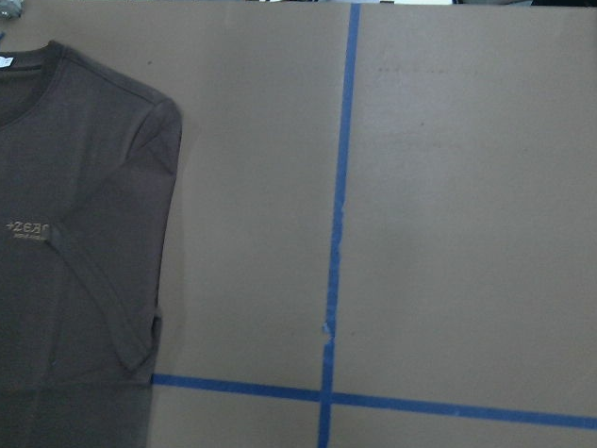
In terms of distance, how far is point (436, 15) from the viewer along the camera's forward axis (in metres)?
0.452

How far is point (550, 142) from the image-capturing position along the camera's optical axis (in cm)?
41.6

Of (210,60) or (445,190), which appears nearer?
(445,190)

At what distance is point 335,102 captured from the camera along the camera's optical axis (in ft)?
1.449

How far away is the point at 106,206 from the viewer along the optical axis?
43.9 centimetres

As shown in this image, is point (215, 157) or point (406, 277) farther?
point (215, 157)

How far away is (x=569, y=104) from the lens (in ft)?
1.384

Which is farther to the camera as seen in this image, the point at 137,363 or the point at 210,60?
the point at 210,60

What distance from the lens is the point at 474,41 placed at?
0.443 meters

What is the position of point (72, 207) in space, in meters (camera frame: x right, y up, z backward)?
(-0.230, 0.016, -0.442)

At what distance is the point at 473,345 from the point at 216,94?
0.348m

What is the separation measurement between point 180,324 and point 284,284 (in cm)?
10.5

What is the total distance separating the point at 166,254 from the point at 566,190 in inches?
15.09

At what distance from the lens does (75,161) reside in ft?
1.483

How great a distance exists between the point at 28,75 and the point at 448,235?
47.5cm

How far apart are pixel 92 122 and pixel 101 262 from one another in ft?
0.495

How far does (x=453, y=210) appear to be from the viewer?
410 mm

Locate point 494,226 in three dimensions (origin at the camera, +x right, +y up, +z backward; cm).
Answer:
(18.1, -0.3, -40.4)

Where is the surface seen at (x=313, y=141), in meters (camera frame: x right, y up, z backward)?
(0.015, 0.083, -0.435)

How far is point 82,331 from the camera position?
0.414m

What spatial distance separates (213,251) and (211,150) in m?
0.104
